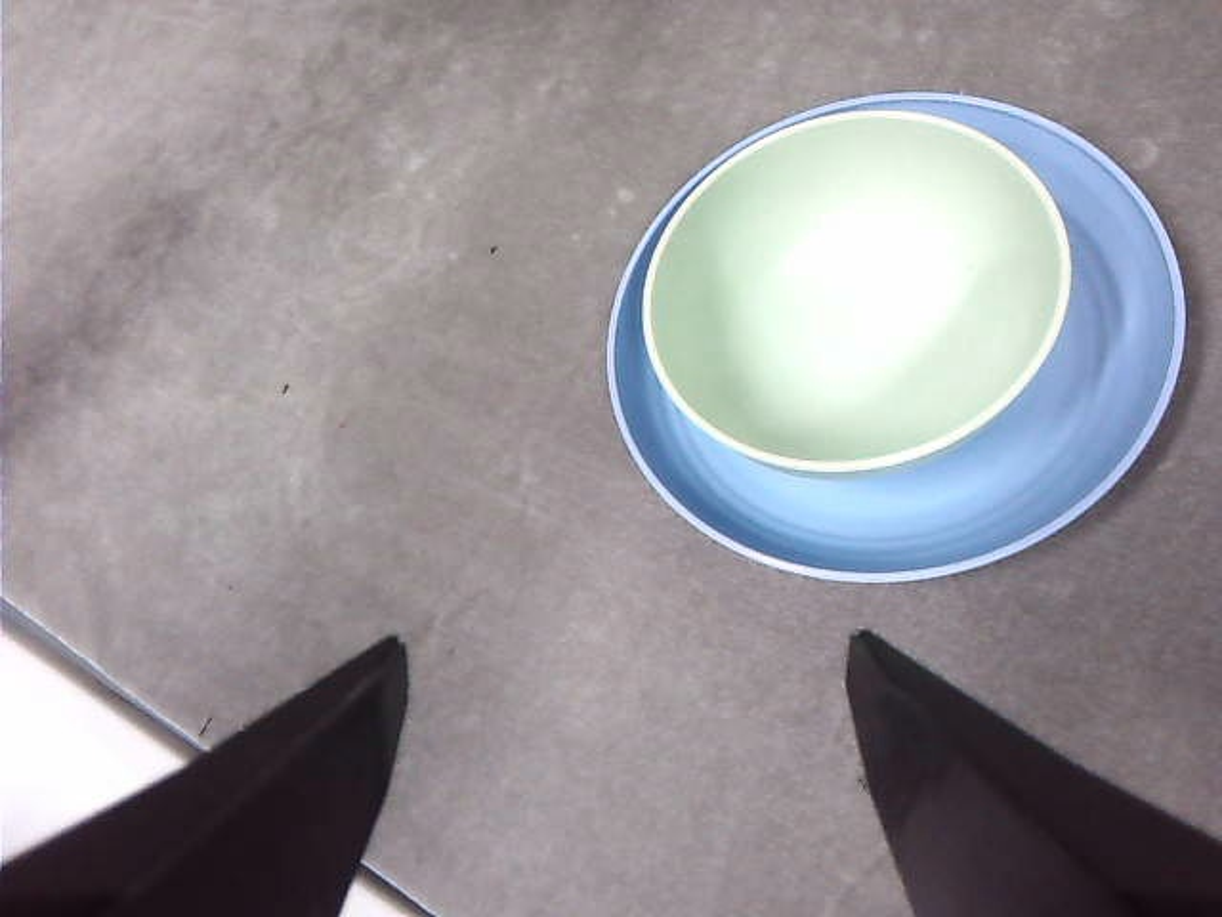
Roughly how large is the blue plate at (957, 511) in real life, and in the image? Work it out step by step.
Actual size: about 20.0 cm
Opposite edges: (610, 337), (1182, 337)
Size in the image = 1182 - 610 = 572 px
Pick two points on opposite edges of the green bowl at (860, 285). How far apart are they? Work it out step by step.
Actual size: about 13.8 cm
Opposite edges: (644, 291), (1068, 291)
Size in the image = 1068 - 644 = 424 px
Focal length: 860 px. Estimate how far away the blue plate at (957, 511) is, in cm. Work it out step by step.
Distance from the camera = focal length * actual size / size in the image = 860 * 20.0 / 572 = 30.1 cm
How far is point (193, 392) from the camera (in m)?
0.441
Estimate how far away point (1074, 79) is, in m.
0.354
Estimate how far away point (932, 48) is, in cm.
38.1
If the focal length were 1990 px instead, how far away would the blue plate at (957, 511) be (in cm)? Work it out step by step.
Distance from the camera = focal length * actual size / size in the image = 1990 * 20.0 / 572 = 69.6 cm
